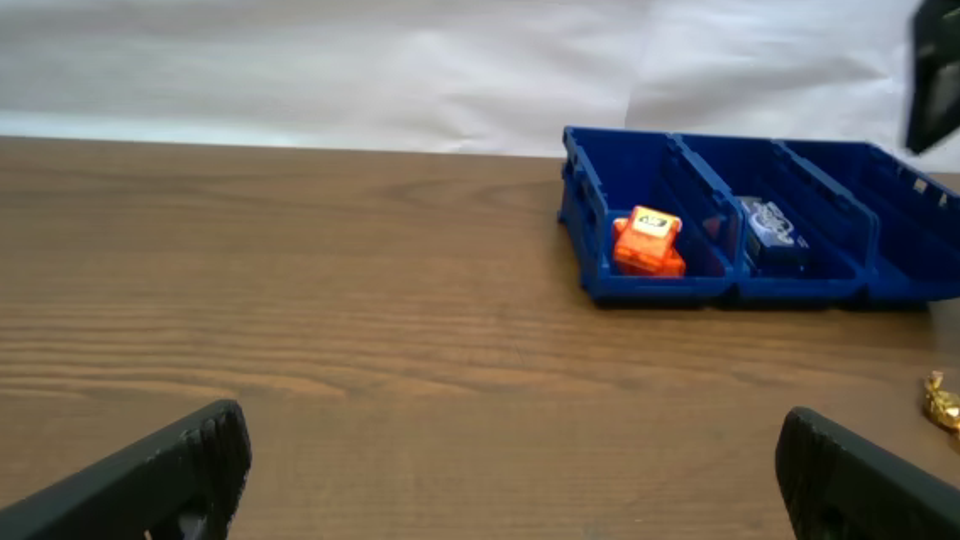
- Say how far the tool tip is from the silver-foil candy @ x=767, y=225. Give it in centimetres.
- 39.7cm
